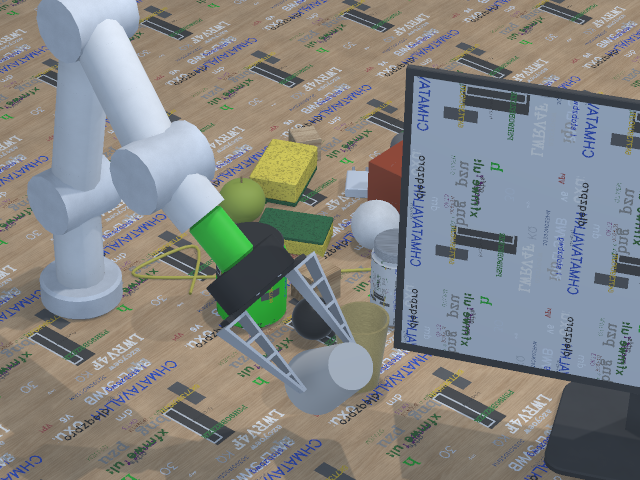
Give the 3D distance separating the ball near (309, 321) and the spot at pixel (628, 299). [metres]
0.4 m
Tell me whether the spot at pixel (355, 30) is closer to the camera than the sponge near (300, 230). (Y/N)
N
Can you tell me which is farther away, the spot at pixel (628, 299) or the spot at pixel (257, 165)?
the spot at pixel (257, 165)
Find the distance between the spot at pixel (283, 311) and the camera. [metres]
2.4 m
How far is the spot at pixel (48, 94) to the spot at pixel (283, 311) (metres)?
0.7 m
